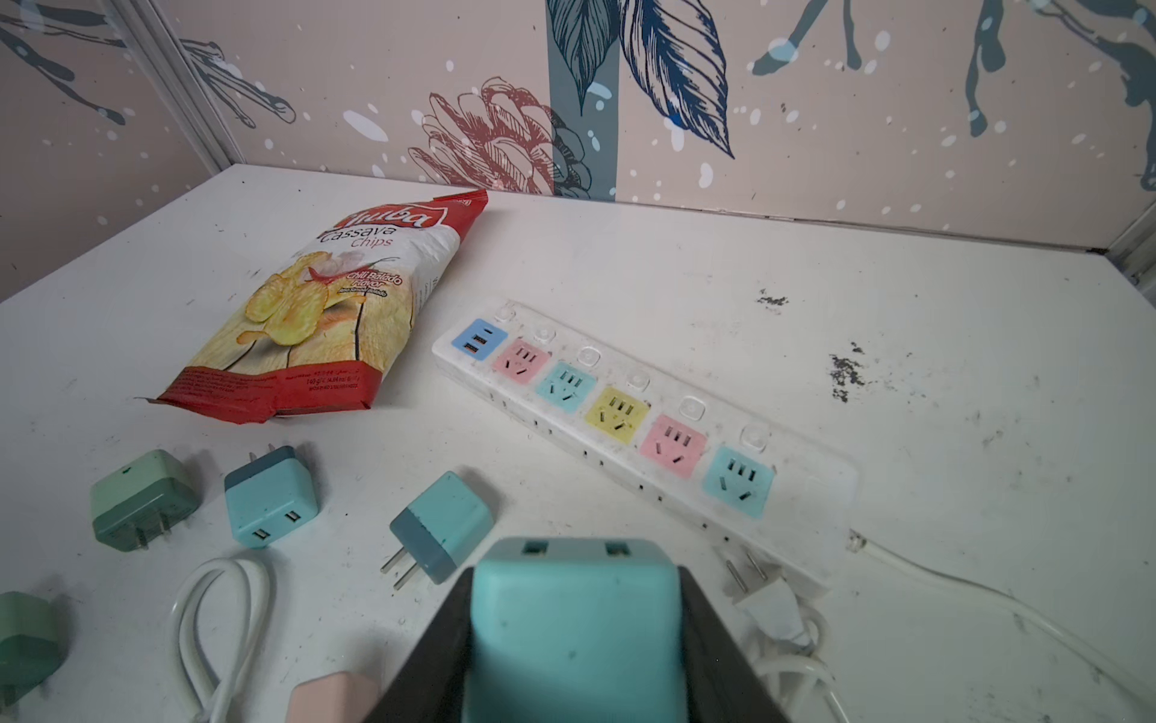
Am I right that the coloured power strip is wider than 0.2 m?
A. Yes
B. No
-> B
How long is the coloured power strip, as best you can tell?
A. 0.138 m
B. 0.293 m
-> B
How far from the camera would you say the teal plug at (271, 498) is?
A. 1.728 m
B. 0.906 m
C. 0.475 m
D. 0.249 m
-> D
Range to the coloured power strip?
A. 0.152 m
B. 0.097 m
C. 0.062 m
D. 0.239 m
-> D
